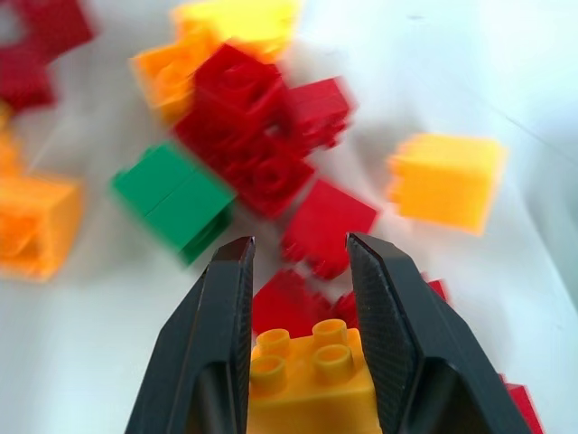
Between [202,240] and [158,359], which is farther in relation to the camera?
[202,240]

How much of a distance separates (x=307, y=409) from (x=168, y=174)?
0.326 feet

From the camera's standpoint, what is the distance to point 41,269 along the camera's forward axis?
13.5 cm

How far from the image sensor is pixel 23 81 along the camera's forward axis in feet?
0.522

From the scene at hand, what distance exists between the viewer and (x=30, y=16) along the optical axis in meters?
0.170

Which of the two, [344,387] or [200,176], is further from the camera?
[200,176]

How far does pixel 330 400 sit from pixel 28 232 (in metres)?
0.122

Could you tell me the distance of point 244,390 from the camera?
0.069 metres

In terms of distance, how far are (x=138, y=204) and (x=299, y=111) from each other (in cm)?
7.7

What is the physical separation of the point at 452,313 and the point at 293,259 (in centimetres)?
8.2

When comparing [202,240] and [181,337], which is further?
[202,240]

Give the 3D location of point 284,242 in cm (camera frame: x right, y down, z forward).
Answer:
(0.0, 1.0, 14.2)

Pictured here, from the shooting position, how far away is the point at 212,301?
68 mm

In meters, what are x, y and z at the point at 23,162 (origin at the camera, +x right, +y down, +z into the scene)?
(-0.117, -0.024, 0.158)

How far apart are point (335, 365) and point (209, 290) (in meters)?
0.033

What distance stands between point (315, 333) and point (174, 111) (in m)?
0.123

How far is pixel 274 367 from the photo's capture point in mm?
85

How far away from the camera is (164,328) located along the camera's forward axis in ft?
0.213

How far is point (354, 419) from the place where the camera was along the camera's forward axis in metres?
0.078

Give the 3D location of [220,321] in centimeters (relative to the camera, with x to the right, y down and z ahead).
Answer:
(-1.1, 1.9, 6.4)

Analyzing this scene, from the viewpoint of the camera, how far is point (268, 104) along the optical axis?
151 millimetres
